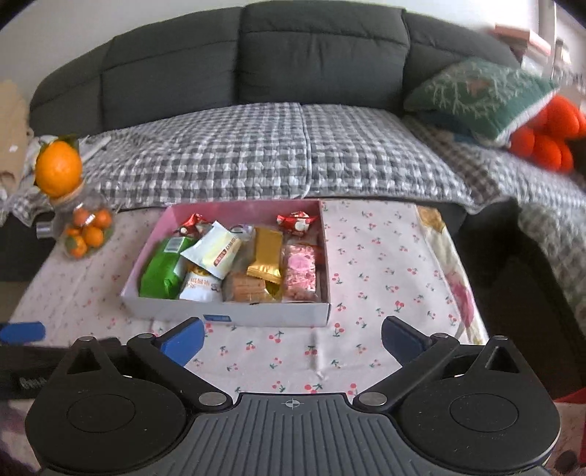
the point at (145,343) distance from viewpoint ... 3.1 inches.
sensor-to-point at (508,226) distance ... 18.5 inches.
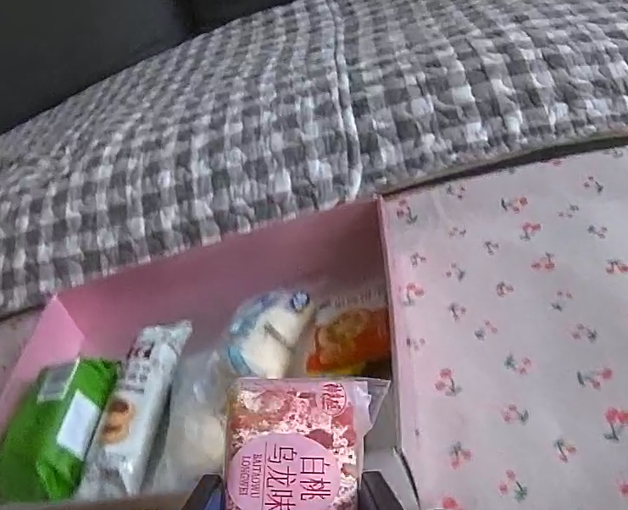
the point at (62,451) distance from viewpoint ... 12.4 inches.
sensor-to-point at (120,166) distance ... 20.7 inches.
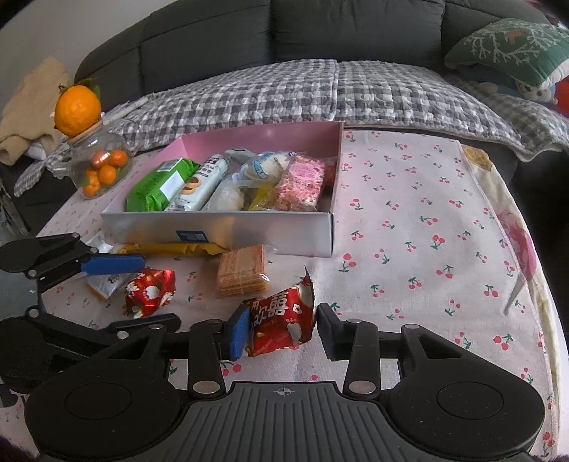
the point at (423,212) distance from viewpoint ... 9.3 inches.
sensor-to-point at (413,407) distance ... 1.8 inches.
